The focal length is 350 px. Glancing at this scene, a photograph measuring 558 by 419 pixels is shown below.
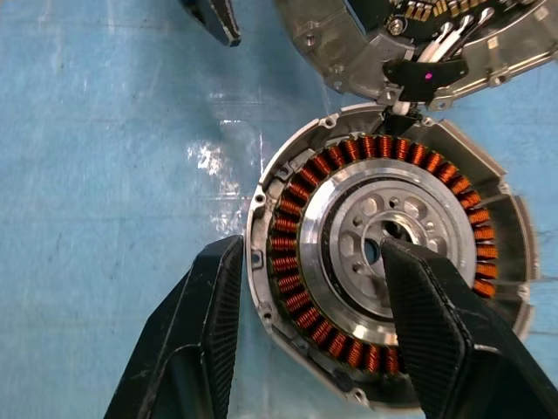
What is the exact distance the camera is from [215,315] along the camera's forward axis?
2.64 inches

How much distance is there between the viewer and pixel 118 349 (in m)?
0.120

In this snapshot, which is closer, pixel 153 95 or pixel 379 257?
pixel 379 257

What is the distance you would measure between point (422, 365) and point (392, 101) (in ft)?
0.260

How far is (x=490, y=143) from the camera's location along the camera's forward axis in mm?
147

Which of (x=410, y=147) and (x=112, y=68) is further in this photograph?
(x=112, y=68)

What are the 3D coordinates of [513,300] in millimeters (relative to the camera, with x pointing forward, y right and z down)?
(110, 78, 30)

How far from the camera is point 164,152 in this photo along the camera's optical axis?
137mm

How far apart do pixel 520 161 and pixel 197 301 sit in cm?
15.1

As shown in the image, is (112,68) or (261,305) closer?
(261,305)

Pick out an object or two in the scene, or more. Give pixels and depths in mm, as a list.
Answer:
- copper windings (292, 254): 110 mm

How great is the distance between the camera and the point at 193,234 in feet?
0.426

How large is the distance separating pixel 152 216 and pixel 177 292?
0.068m

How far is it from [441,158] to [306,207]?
0.052 meters

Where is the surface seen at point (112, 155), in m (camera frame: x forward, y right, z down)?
(0.135, -0.063, -0.021)

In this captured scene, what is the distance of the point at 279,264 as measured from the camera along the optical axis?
110 mm

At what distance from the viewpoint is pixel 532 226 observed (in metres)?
0.108

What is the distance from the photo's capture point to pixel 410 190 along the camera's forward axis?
113mm
